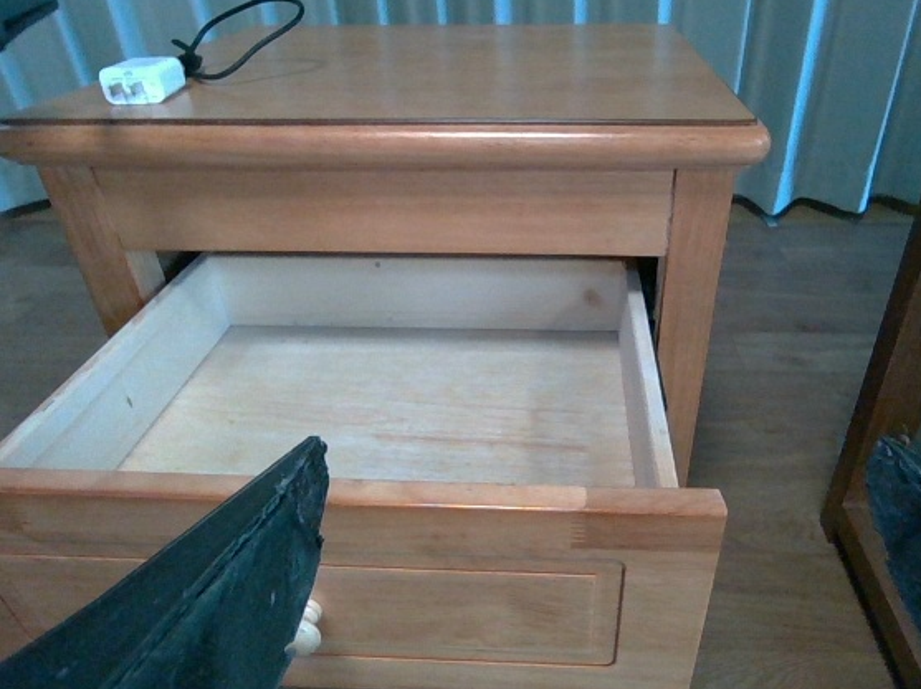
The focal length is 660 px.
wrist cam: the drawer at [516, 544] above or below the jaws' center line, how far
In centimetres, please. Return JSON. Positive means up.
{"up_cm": -15.2}
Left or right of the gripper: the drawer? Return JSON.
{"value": "left"}
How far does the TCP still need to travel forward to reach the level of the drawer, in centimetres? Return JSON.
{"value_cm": 11.0}
